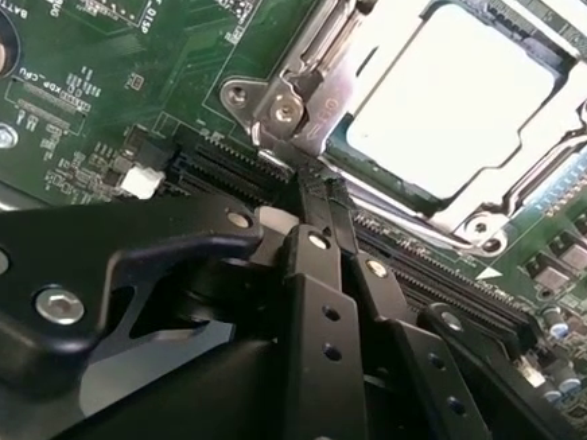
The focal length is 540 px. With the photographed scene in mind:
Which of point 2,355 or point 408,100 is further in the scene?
point 408,100

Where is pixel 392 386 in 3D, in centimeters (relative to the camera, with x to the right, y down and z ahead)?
(1.7, 2.9, 9.2)

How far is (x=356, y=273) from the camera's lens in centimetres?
12.2

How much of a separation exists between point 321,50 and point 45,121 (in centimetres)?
8.0

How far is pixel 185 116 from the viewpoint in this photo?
149 mm

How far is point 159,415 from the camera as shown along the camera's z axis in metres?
0.065

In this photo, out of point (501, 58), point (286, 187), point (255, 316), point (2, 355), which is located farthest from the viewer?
point (286, 187)

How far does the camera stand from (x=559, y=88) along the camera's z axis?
0.138 meters

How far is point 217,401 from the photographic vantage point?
72mm

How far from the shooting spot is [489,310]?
0.608 feet

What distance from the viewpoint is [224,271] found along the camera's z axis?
106 mm

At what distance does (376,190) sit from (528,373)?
87mm

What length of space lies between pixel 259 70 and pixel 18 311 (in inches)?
3.79

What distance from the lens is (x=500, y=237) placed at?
0.171 meters

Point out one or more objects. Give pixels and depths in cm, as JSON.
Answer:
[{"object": "lever hinge", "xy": [284, 115], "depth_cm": 14.3}, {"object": "cpu cover", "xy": [540, 202], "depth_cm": 16.5}]

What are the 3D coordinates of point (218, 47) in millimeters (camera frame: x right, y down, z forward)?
(-19, -44, 139)

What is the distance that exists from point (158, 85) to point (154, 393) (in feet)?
0.320

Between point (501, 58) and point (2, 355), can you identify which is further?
point (501, 58)
